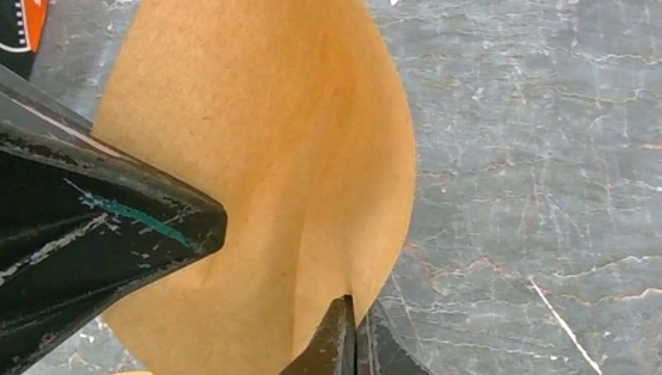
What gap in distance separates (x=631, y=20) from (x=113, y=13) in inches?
14.62

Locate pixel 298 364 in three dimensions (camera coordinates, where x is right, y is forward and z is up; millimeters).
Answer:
(-5, 99, -29)

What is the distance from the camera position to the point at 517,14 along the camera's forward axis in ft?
1.412

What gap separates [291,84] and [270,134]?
1.2 cm

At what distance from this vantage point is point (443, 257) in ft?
1.216

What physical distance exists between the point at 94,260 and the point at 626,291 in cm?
32.4

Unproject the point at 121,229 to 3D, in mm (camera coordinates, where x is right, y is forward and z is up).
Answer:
(-41, 121, -8)

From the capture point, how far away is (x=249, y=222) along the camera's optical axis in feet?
0.458

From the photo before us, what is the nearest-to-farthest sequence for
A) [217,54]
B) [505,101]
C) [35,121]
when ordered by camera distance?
[35,121]
[217,54]
[505,101]

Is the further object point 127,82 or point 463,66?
point 463,66

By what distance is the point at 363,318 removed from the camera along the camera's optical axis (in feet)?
0.407

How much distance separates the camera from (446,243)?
37.4 centimetres

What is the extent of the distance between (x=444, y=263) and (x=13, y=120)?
1.002ft

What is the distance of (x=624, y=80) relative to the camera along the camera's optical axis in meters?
0.402

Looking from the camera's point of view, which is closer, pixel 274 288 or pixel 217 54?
pixel 217 54

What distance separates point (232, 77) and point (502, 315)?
0.278 metres

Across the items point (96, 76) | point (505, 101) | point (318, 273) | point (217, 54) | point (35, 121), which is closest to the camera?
point (35, 121)

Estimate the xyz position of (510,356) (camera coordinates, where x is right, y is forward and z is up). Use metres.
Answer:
(0.106, 0.344, -0.099)

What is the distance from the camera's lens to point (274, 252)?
0.467 ft

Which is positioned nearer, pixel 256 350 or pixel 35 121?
pixel 35 121

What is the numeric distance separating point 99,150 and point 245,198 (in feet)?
0.114

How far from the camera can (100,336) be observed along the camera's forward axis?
0.376 meters

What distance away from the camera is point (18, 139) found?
0.306 feet
